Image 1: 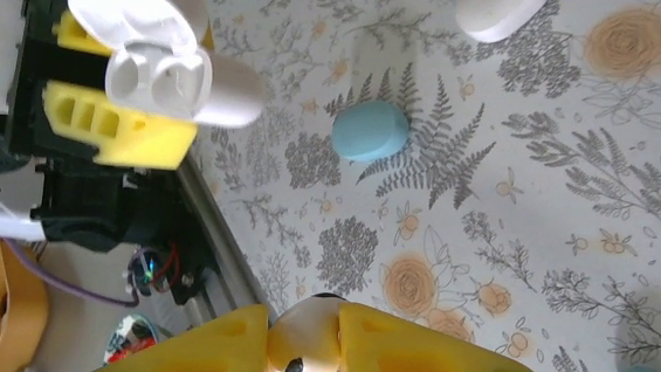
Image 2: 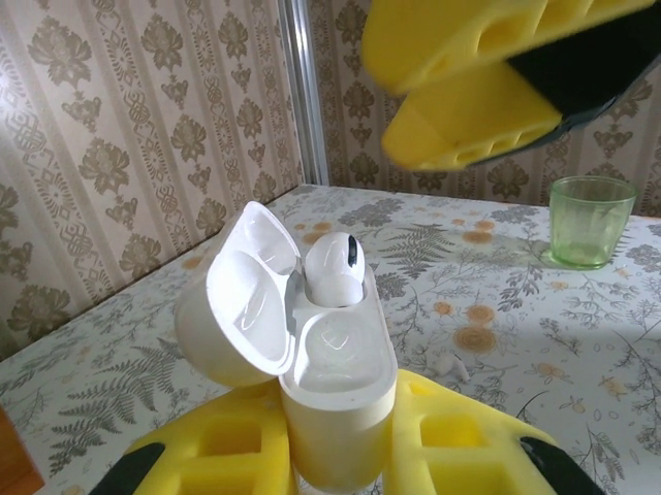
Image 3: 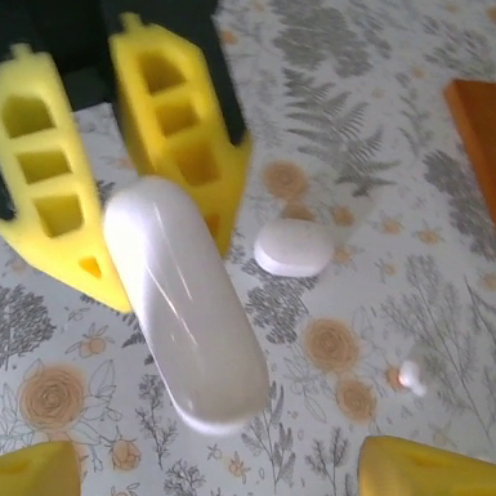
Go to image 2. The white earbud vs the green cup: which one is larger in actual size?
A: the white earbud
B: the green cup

B: the green cup

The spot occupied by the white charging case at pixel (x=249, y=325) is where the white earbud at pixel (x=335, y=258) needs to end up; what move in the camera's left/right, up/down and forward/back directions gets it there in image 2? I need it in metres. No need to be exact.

0.01 meters left, 0.01 meters down, 0.03 meters back

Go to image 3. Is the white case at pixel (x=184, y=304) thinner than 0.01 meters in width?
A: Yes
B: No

B: No

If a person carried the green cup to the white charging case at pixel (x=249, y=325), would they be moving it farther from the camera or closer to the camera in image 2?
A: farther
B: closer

B: closer

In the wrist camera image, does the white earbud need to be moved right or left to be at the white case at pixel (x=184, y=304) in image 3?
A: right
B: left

B: left

